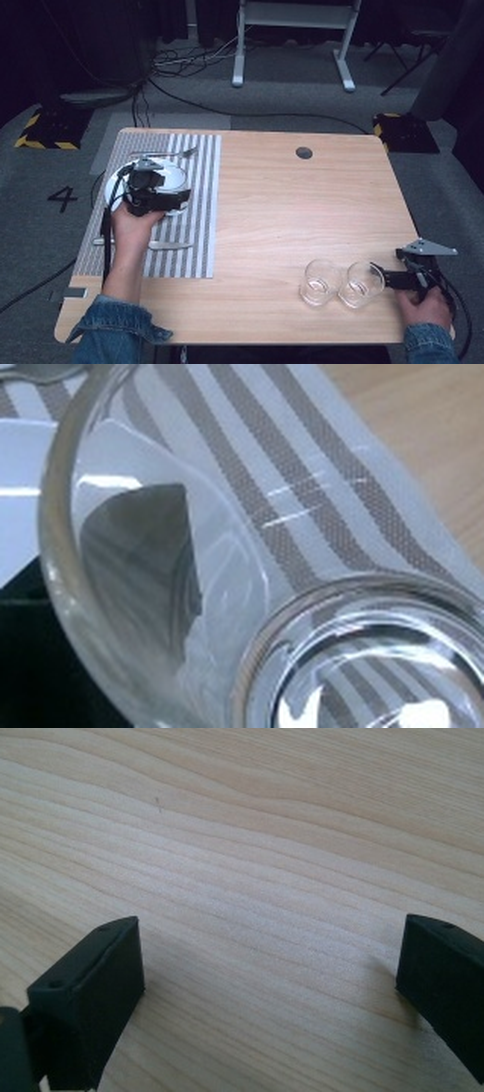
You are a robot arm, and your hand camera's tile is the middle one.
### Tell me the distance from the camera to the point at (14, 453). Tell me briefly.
9.7in from the camera.

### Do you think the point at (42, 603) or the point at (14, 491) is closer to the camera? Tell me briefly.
the point at (42, 603)

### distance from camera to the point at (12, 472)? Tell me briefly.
Estimated at 9.7in.

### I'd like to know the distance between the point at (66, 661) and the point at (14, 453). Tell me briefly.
That's roughly 7.4in.

